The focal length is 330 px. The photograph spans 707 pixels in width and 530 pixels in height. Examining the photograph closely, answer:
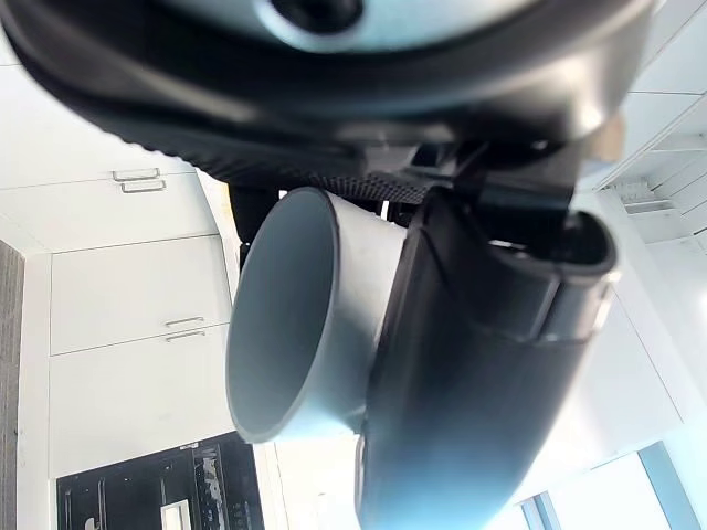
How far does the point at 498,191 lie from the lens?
0.060 meters

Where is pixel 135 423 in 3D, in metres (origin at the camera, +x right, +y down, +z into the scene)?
(-0.801, 0.506, 1.163)

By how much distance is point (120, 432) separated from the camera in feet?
3.762

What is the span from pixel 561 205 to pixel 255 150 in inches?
2.26

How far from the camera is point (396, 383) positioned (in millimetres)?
76

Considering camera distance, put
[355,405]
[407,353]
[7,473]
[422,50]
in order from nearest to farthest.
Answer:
[422,50], [407,353], [355,405], [7,473]

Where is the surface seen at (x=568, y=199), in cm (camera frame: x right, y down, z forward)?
(3.7, -1.4, 6.2)

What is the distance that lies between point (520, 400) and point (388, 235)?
0.193ft

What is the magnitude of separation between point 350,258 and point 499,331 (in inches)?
1.80

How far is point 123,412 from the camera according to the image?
117.1cm

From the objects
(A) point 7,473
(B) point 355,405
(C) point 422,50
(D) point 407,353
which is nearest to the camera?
(C) point 422,50

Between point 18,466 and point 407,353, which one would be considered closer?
point 407,353

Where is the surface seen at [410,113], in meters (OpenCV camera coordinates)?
(0.007, -0.027, 0.055)

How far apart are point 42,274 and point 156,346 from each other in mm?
543

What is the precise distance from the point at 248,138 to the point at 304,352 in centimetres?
10.0

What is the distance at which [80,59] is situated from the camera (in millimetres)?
53

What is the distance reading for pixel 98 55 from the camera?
0.173 feet

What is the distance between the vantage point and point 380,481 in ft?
0.277

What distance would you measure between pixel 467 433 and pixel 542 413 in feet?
0.052

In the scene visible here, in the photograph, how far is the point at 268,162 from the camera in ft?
0.219

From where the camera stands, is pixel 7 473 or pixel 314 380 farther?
pixel 7 473

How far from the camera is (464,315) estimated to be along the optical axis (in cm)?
6.2

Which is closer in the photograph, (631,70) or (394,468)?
(631,70)
